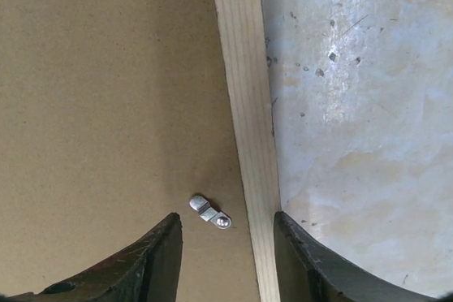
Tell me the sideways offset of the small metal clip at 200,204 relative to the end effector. Left by 1.3 centimeters.
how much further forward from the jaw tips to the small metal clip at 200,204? 1.3 centimeters.
